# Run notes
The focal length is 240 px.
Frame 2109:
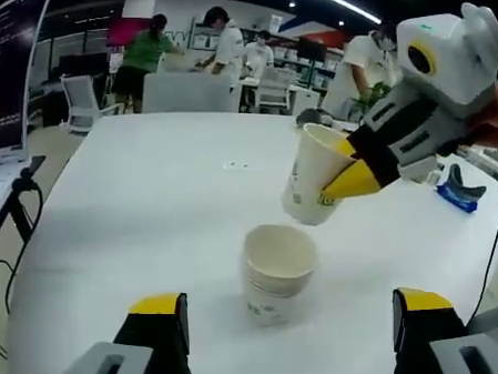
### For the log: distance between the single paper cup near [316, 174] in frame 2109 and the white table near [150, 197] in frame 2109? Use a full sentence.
The single paper cup near [316, 174] in frame 2109 and the white table near [150, 197] in frame 2109 sit about 38.4 cm from each other.

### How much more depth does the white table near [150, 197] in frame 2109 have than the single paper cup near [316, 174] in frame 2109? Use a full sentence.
The distance from the camera to the white table near [150, 197] in frame 2109 minus the distance to the single paper cup near [316, 174] in frame 2109 comes out to 27.0 cm.

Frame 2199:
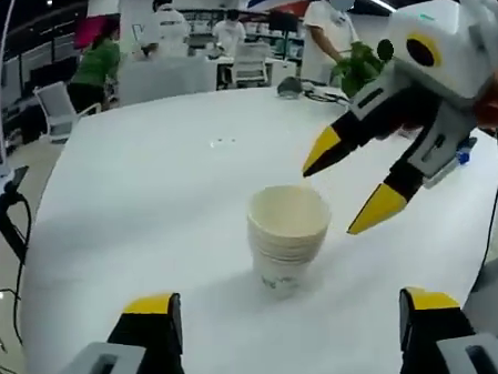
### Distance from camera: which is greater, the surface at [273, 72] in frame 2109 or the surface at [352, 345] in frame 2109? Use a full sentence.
Of the surface at [273, 72] in frame 2109 and the surface at [352, 345] in frame 2109, the one with the larger depth is the surface at [273, 72] in frame 2109.

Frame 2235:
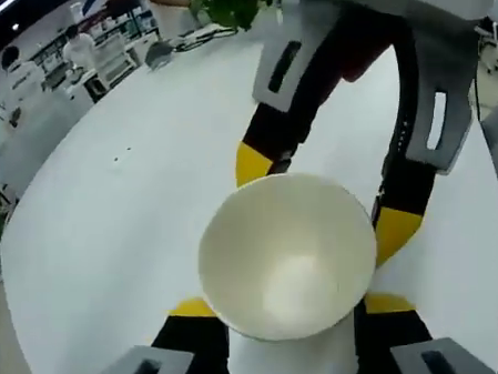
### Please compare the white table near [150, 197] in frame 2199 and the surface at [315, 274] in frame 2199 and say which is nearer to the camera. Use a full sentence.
Of the white table near [150, 197] in frame 2199 and the surface at [315, 274] in frame 2199, the shallower in depth is the surface at [315, 274] in frame 2199.

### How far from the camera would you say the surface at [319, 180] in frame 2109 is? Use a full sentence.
Measured from the camera, the surface at [319, 180] in frame 2109 is 20.0 cm away.

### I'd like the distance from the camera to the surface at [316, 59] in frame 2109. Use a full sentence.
Relative to the camera, the surface at [316, 59] in frame 2109 sits at a depth of 374.0 cm.

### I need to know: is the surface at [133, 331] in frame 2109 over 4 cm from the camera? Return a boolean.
True

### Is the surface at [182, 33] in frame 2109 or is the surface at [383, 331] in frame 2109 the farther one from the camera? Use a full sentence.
Measured from the camera, the farther of the surface at [182, 33] in frame 2109 and the surface at [383, 331] in frame 2109 is the surface at [182, 33] in frame 2109.

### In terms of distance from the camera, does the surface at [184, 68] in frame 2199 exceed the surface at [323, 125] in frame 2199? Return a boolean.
True

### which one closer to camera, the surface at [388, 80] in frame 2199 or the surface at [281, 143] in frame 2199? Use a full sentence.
Of the surface at [388, 80] in frame 2199 and the surface at [281, 143] in frame 2199, nearest the camera position is the surface at [388, 80] in frame 2199.

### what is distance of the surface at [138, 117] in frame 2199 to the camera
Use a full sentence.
Seen from the camera, the surface at [138, 117] in frame 2199 lies at a depth of 81.3 cm.

